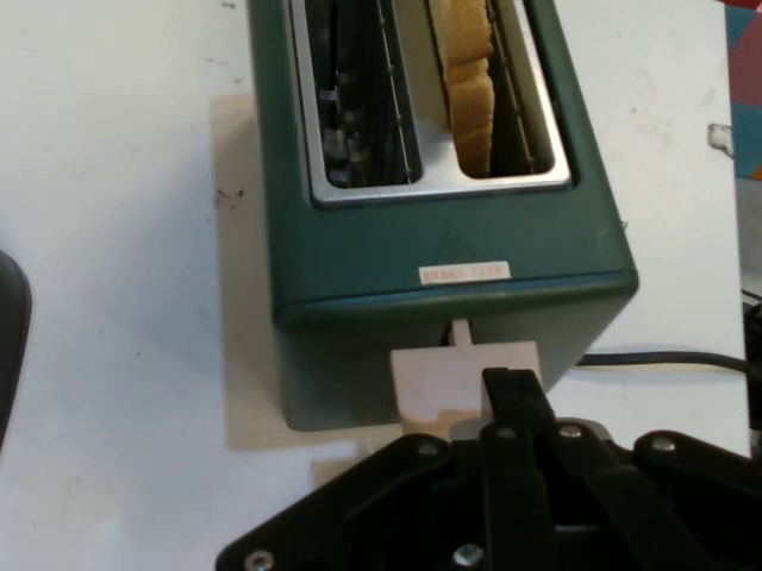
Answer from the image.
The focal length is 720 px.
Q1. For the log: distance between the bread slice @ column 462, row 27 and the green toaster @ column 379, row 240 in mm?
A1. 75

